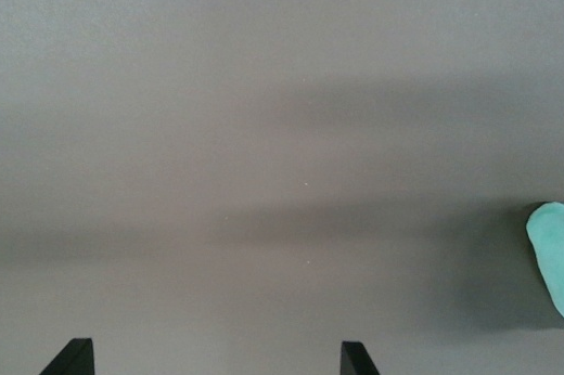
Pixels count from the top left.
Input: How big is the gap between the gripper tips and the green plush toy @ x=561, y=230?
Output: Looks like 0.287 m.
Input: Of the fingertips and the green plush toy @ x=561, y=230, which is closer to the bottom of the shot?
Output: The fingertips are closer to the bottom edge than the green plush toy @ x=561, y=230.
